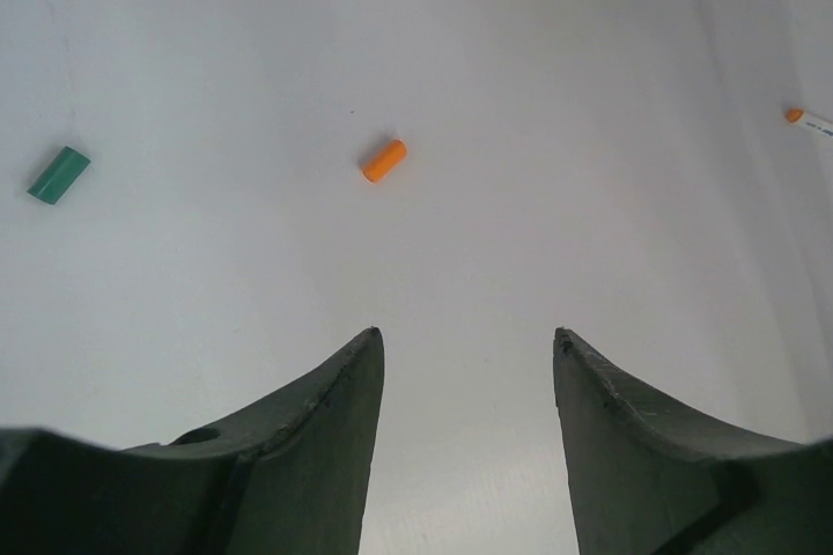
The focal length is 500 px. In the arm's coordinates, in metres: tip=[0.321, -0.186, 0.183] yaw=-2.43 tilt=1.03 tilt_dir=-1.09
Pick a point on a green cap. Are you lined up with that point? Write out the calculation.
Green cap: at (71, 162)
Spot straight below the gripper: (372, 335)
Error right in the picture ≈ -0.159 m
Error up in the picture ≈ 0.091 m
Picture right, in the arm's axes = (cos(yaw), sin(yaw)) = (cos(-2.43), sin(-2.43)) = (-0.757, -0.653)
Picture up, in the arm's axes = (-sin(yaw), cos(yaw)) = (0.653, -0.757)
Move = error right × picture right + error up × picture up = -0.159 × (-0.757, -0.653) + 0.091 × (0.653, -0.757) = (0.180, 0.035) m
Target = tip + move = (0.321, -0.186) + (0.180, 0.035) = (0.501, -0.151) m
Distance to move = √(0.180² + 0.035²) = 0.183 m
Lined up (within 0.02 m)? 0.183 ≥ 0.02, so no
